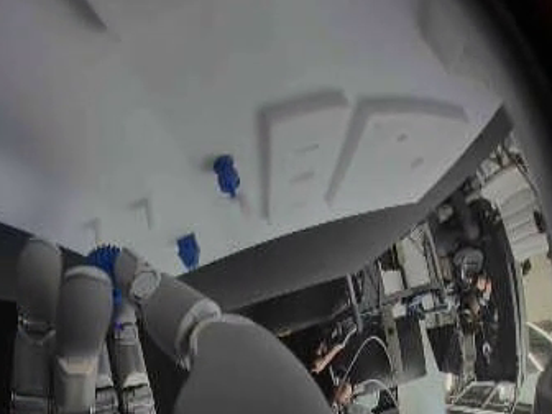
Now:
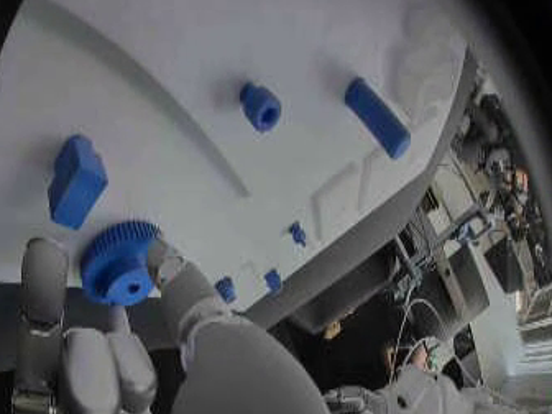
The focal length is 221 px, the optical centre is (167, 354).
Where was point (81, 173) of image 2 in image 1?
moved
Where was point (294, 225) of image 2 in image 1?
[224, 159]
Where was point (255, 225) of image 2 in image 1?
[141, 119]
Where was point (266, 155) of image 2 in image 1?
out of view
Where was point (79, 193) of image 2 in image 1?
moved
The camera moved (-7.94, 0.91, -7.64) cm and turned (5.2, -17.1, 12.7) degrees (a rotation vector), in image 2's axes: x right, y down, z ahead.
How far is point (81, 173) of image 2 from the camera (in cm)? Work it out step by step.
In image 1: it moved, so can't triangulate
Estimated depth: about 5.6 cm
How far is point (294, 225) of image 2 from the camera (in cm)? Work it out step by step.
In image 1: (224, 159)
Lens distortion: too large to triangulate
Estimated depth: about 18.4 cm
